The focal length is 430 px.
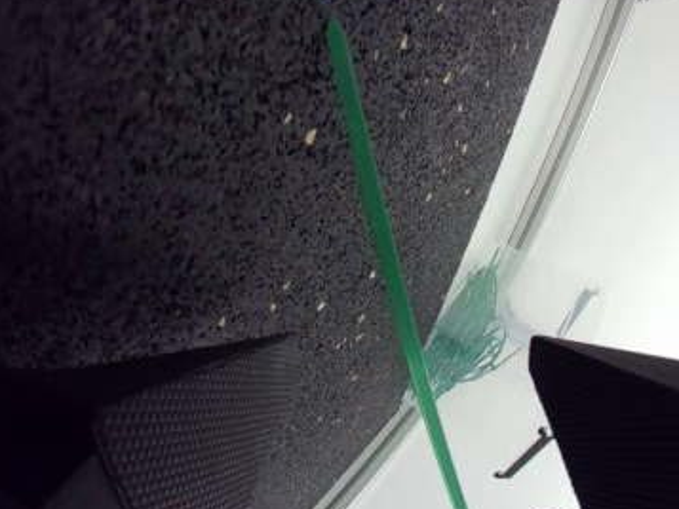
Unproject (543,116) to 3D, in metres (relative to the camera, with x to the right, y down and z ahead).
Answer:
(0.228, -0.158, 0.435)

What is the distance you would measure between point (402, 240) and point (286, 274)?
89 mm

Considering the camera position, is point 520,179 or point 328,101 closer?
point 328,101

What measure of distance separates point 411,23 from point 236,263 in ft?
0.294

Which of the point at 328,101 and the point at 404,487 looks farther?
the point at 404,487

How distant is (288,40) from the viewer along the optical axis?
0.088 metres

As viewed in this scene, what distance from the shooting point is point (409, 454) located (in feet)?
2.028

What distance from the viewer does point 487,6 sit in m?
0.153

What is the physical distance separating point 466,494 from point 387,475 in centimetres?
12.6

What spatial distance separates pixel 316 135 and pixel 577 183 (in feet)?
2.123

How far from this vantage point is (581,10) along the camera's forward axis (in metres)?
0.343

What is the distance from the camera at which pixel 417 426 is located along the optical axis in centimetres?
64.1

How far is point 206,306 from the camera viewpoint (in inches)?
4.62

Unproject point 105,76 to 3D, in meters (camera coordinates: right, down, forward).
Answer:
(-0.041, -0.028, 0.061)

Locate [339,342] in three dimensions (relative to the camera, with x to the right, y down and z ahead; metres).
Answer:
(-0.001, 0.046, 0.222)

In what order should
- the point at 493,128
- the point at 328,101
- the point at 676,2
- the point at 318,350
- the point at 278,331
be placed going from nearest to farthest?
the point at 328,101, the point at 278,331, the point at 318,350, the point at 493,128, the point at 676,2

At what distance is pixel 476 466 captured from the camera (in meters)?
0.604

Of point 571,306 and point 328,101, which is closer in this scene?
point 328,101

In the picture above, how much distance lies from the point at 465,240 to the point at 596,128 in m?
0.415

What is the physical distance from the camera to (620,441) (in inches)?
2.28

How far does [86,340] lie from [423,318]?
1.002 ft

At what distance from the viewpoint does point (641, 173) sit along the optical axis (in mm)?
546

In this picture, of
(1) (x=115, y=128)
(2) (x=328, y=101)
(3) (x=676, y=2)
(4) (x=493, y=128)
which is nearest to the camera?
(1) (x=115, y=128)
